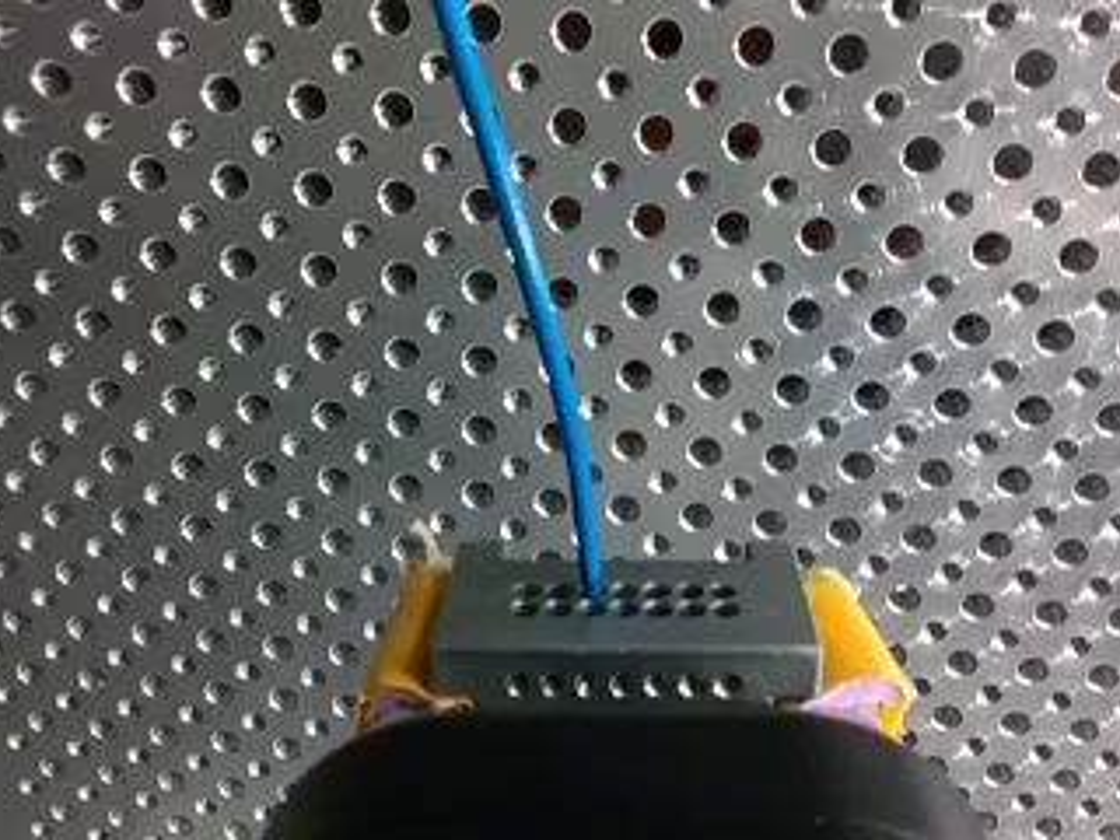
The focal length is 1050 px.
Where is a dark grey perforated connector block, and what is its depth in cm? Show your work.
Location: (701, 635)
Edges: (439, 626), (810, 626)
Size in pixels = 810 - 439 = 371 px
True size ≈ 3.9 cm
Distance from the camera = focal length × true size / size in pixels = 1050 × 3.9 / 371 = 11.0 cm
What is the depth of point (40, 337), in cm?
27.7
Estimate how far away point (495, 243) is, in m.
0.256
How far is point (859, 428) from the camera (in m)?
0.272
